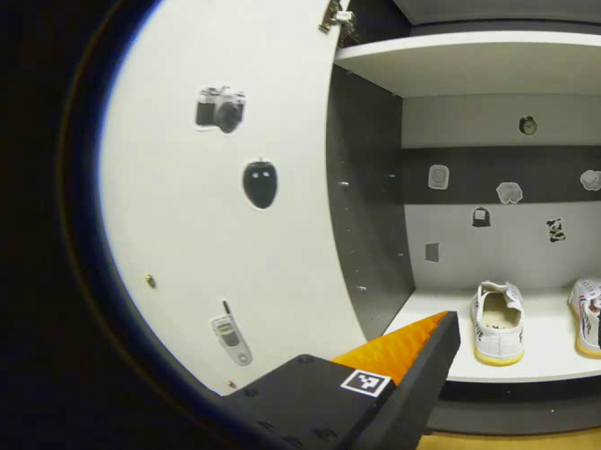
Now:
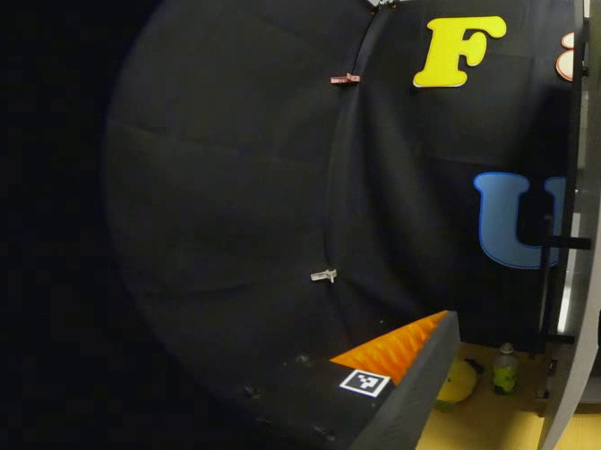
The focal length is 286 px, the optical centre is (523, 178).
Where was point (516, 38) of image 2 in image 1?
hidden
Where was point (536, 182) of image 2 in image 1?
hidden
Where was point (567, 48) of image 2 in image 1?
hidden
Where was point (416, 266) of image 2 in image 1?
hidden
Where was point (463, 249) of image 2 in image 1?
hidden
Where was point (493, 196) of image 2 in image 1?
hidden
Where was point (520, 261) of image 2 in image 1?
hidden
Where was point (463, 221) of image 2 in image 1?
hidden
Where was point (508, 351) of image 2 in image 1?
hidden
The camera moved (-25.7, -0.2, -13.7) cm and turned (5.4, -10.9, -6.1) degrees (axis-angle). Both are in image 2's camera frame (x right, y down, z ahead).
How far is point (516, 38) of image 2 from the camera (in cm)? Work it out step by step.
Match in image 1: hidden, so can't triangulate
Depth ≈ 83.0 cm
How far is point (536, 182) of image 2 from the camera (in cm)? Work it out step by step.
Match in image 1: hidden, so can't triangulate
Depth ≈ 81.9 cm
